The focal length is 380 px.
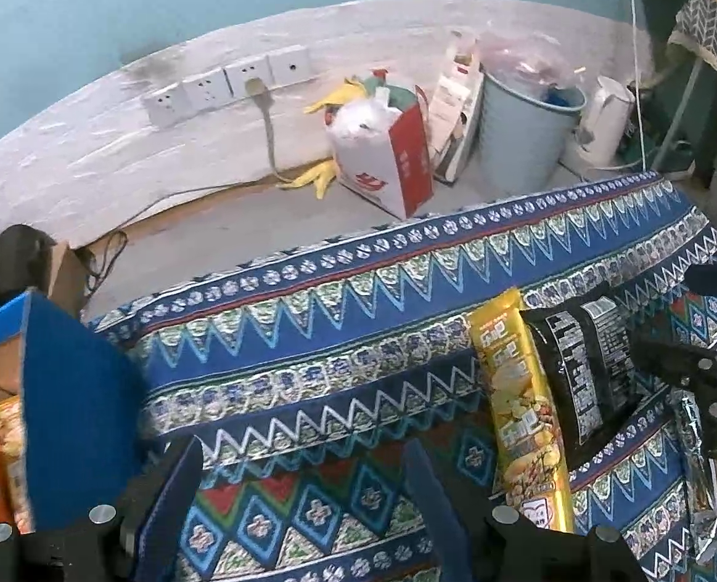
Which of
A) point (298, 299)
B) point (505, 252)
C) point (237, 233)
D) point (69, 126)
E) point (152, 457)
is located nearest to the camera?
point (152, 457)

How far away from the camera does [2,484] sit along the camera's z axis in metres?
0.137

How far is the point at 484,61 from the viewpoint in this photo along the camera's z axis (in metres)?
0.645

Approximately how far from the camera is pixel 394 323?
0.876 feet

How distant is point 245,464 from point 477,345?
0.560 feet

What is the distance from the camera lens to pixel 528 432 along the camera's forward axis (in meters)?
0.197

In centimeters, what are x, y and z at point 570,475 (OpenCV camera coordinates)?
(15.6, 12.2, 21.4)

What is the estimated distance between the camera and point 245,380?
23.6 cm

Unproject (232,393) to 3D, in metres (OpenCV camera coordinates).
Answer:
(-0.081, 0.066, 0.229)

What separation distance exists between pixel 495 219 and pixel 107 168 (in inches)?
30.31

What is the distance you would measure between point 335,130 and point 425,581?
2.099 feet

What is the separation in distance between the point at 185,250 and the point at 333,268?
2.095 ft

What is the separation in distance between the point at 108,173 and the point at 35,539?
845 mm

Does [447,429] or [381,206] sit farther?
[381,206]

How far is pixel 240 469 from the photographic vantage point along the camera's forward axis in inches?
7.96

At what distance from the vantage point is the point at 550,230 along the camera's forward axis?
301 millimetres

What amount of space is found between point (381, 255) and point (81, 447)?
23.5cm

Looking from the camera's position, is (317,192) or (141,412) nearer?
(141,412)

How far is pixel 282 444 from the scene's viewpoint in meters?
0.217

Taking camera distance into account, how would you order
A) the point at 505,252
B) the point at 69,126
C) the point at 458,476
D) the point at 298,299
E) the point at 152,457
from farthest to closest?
the point at 69,126 > the point at 505,252 > the point at 298,299 > the point at 152,457 > the point at 458,476

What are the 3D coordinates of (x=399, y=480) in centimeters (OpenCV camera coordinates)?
(2.9, 11.6, 21.3)

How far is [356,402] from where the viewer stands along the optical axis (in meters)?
0.238
